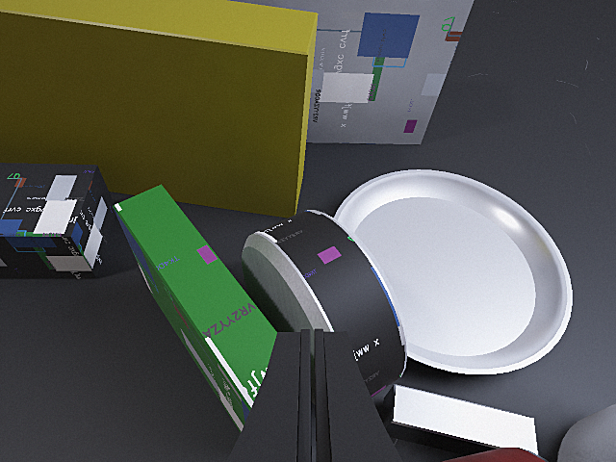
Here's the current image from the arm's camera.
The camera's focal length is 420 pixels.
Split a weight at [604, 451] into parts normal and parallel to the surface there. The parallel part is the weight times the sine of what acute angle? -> 90 degrees
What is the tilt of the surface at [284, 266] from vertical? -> 45 degrees
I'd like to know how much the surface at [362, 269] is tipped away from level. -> 15 degrees
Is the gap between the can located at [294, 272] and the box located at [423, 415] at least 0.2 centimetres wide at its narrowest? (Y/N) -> Y
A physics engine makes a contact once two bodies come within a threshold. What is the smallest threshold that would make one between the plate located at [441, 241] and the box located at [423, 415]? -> 1.5 centimetres
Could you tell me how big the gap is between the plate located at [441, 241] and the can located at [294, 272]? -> 0.7 centimetres
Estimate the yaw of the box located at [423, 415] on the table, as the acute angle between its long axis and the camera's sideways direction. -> 12 degrees
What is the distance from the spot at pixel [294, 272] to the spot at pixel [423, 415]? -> 9.1 centimetres
